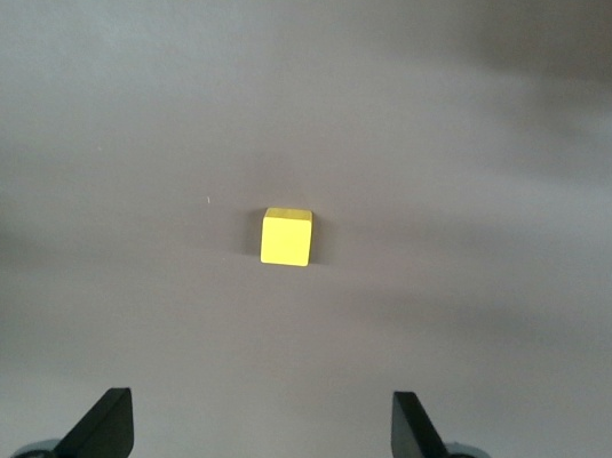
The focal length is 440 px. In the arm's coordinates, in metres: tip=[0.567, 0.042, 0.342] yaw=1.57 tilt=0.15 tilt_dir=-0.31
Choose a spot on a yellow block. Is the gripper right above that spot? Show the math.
Yellow block: at (286, 227)
Spot straight below the gripper: (295, 226)
Offset right in the picture ≈ -0.009 m
Offset up in the picture ≈ -0.001 m
Picture right, in the arm's axes = (cos(yaw), sin(yaw)) = (cos(1.57), sin(1.57)) = (0.001, 1.000)
Picture up, in the arm's axes = (-sin(yaw), cos(yaw)) = (-1.000, 0.001)
Move = offset right × picture right + offset up × picture up = -0.009 × (0.001, 1.000) + (-0.001) × (-1.000, 0.001) = (0.001, -0.009) m
New position = tip + move = (0.567, 0.042) + (0.001, -0.009) = (0.568, 0.033) m
Length of the move = √(0.001² + (-0.009)²) = 0.009 m
Lined up (within 0.02 m)? 0.009 < 0.02, so yes
